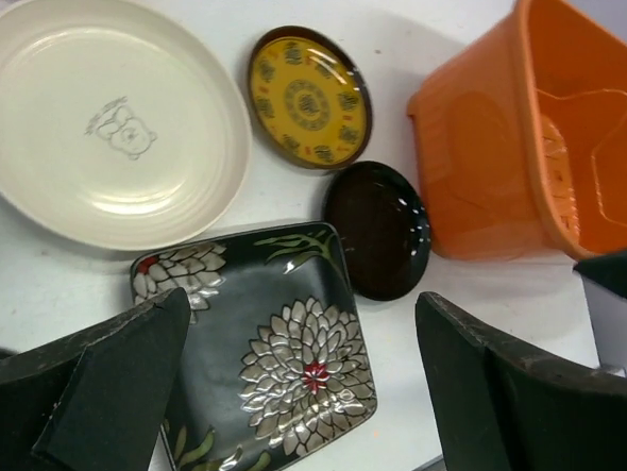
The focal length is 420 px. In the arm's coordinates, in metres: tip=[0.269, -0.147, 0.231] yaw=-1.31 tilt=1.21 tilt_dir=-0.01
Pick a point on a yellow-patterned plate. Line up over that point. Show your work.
Yellow-patterned plate: at (309, 99)
Spot straight below the gripper: (155, 327)
Offset right in the image ≈ 0.132 m
Offset up in the image ≈ 0.237 m
Image right, in the arm's axes = (cos(yaw), sin(yaw)) = (cos(-1.31), sin(-1.31)) = (0.258, -0.966)
Image up, in the arm's axes = (-sin(yaw), cos(yaw)) = (0.966, 0.258)
Move = offset right × image right + offset up × image up = 0.132 × (0.258, -0.966) + 0.237 × (0.966, 0.258) = (0.263, -0.066) m
New position = tip + move = (0.269, -0.147) + (0.263, -0.066) = (0.532, -0.213) m
Distance to move = √(0.263² + (-0.066)²) = 0.271 m
Lined up before moving (within 0.02 m)? 0.271 ≥ 0.02, so no
